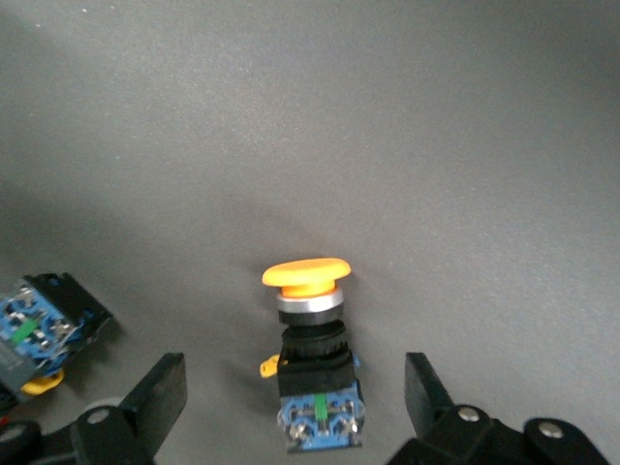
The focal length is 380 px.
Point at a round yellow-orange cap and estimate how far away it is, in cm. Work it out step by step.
Location: (302, 278)
Edge pixels: (266, 284), (350, 272)
Apparent span = √((350 − 266)² + (284 − 272)²) = 85 px
Real span ≈ 3.6 cm
Depth = focal length × real span / apparent span = 380 × 3.6 / 85 = 16.1 cm
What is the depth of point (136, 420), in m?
0.112
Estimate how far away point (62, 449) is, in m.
0.099
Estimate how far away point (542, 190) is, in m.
0.180
